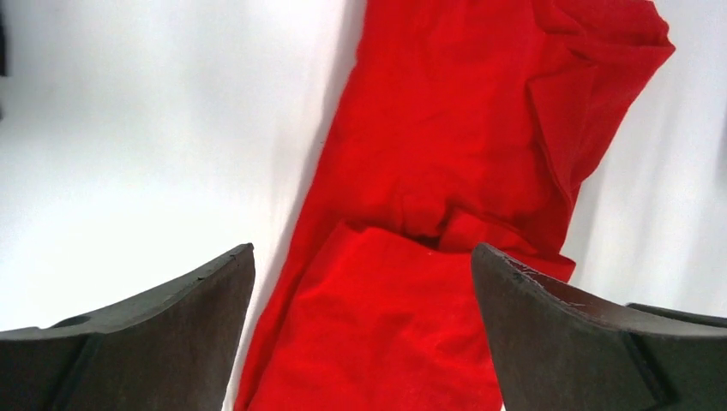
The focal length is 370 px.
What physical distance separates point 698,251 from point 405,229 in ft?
1.20

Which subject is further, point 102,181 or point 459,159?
point 459,159

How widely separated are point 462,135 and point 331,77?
101 mm

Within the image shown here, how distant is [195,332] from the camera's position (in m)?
0.10

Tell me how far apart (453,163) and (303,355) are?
171 mm

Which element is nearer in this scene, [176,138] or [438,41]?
[176,138]

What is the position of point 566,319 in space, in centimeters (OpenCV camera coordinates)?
(4.3, 2.4, 7.9)

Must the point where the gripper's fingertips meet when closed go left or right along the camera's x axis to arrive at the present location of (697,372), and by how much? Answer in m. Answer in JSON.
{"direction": "right", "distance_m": 0.048}

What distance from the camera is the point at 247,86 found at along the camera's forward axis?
0.744ft

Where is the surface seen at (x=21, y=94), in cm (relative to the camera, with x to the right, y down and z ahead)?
(-18.2, -5.9, 19.3)

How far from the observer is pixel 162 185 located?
0.731ft

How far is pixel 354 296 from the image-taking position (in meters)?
0.26

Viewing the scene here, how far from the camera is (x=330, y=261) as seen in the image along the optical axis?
24.6cm

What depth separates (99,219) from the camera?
0.22 meters

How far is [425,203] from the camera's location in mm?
263

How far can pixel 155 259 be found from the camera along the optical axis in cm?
23.0

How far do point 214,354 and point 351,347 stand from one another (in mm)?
167

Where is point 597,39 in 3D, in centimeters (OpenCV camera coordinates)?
(18.6, -13.3, 29.2)

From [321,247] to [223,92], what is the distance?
0.12 metres

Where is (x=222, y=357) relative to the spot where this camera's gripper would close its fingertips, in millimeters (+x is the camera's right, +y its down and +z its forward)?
(-43, 28, -35)

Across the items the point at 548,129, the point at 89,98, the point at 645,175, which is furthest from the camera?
the point at 645,175

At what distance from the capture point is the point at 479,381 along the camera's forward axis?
301mm

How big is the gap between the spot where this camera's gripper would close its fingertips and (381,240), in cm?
10.4

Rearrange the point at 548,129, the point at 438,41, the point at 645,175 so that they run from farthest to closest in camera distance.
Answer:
the point at 645,175 → the point at 548,129 → the point at 438,41

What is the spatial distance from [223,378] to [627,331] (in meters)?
0.11

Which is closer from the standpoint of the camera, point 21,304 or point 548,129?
point 21,304

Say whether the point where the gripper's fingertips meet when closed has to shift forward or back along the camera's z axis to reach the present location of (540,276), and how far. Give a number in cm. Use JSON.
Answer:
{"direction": "back", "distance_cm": 4.5}
